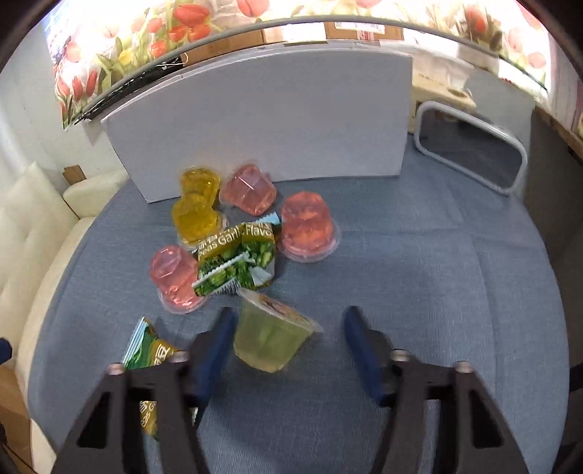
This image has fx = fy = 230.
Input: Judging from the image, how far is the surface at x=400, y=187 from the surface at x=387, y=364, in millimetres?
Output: About 167 millimetres.
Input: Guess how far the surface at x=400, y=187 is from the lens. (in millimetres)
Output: About 190 millimetres.
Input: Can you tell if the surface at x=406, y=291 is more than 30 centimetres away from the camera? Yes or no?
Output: No.
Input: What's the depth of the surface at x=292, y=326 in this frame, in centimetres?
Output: About 10 centimetres.
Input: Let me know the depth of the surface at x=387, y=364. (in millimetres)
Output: About 67 millimetres.
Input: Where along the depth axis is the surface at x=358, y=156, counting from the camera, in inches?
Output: About 7 inches.
